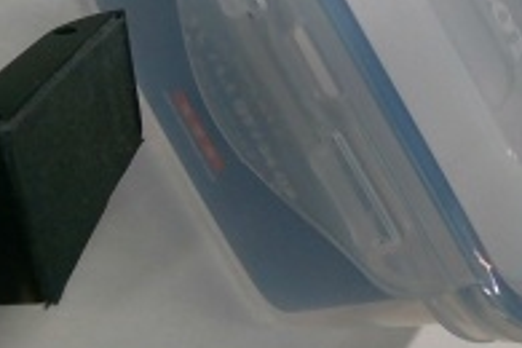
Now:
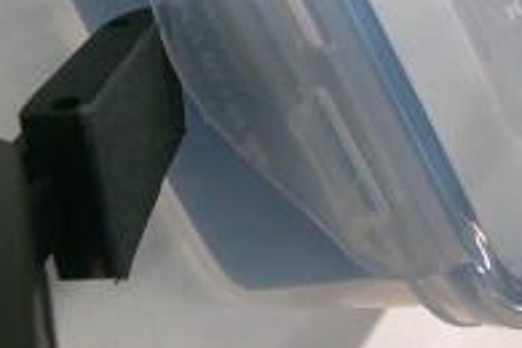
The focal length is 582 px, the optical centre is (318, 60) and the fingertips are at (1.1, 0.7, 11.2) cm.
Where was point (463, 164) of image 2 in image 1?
[468, 197]
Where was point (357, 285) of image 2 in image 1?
[387, 306]
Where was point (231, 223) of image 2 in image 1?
[269, 251]
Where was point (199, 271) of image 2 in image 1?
[240, 295]
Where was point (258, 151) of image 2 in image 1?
[286, 186]
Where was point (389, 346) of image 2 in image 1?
out of view
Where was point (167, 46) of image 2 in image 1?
[203, 95]
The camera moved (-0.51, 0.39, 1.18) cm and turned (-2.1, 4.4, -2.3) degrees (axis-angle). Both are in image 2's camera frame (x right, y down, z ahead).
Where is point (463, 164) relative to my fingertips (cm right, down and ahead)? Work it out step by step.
Same point in image 1: (468, 197)
Lens distortion: small
With the camera's turn undone = (468, 197) rotated by (2.1, -4.4, 2.3) degrees = (415, 178)
Disparity in x = 415 - 463 = -48 px
Pixels from centre = 415 - 318 = 97 px
Depth = (focal length × move right - pixels from centre × move ahead) / disparity = (582 × (-0.51) - 97 × 1.18) / (-48) = (-296.82 - 114.46) / (-48) = -411.28 / (-48) = 8.6 cm
Right of the camera = (x - centre x) × depth / focal length = (463 - 318) × 8.6 / 582 = 2.1 cm
Down from the camera = (y - centre y) × depth / focal length = (164 - 60) × 8.6 / 582 = 1.5 cm
From the fingertips = (right, down, depth) - fingertips = (2.1, 1.5, 8.6) - (1.1, 0.7, 11.2) = (1.0, 0.8, -2.6) cm
Between the fingers? maybe
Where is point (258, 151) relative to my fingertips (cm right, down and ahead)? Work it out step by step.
Same point in image 1: (286, 186)
Lens distortion: small
With the camera's turn undone = (286, 186) rotated by (2.1, -4.4, 2.3) degrees = (237, 162)
Disparity in x = 237 - 258 = -21 px
Pixels from centre = 237 - 318 = -81 px
Depth = (focal length × move right - pixels from centre × move ahead) / disparity = (582 × (-0.51) - (-81) × 1.18) / (-21) = (-296.82 - (-95.58)) / (-21) = -201.24 / (-21) = 9.6 cm
Right of the camera = (x - centre x) × depth / focal length = (258 - 318) × 9.6 / 582 = -1.0 cm
Down from the camera = (y - centre y) × depth / focal length = (151 - 60) × 9.6 / 582 = 1.5 cm
From the fingertips = (right, down, depth) - fingertips = (-1.0, 1.5, 9.6) - (1.1, 0.7, 11.2) = (-2.1, 0.8, -1.6) cm
Between the fingers? maybe
